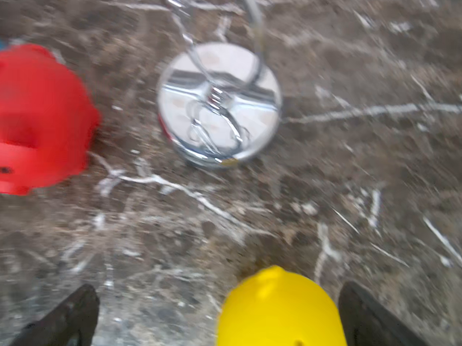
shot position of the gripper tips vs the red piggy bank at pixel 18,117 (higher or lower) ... Lower.
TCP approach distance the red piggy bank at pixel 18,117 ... 11.2 cm.
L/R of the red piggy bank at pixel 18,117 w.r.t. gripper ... Left.
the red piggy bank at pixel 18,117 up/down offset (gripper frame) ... Up 3.1 cm.
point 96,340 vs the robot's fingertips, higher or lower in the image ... Lower.
